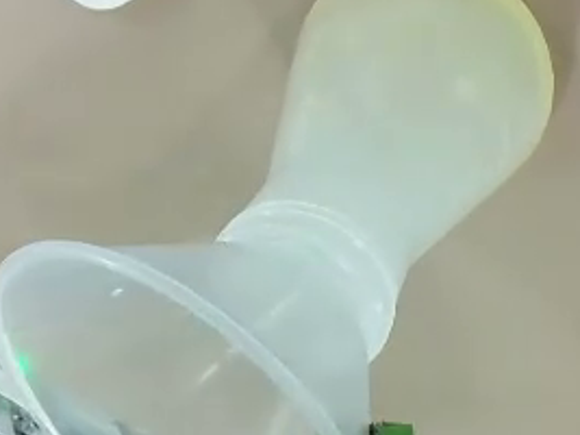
### Can you tell how far the spot at (161, 168) is from the camera?
39.6 cm

### What's the spatial distance between the spot at (46, 61) and the spot at (161, 133)?
7.3 cm

### Could you check if the spot at (555, 338) is closer to the camera than 90 cm? True or false?
true

### At what distance from the camera does the spot at (161, 133) appear?
38.5 cm

### From the camera's point of view, is the spot at (522, 377) or the spot at (131, 396) farther away?
the spot at (522, 377)

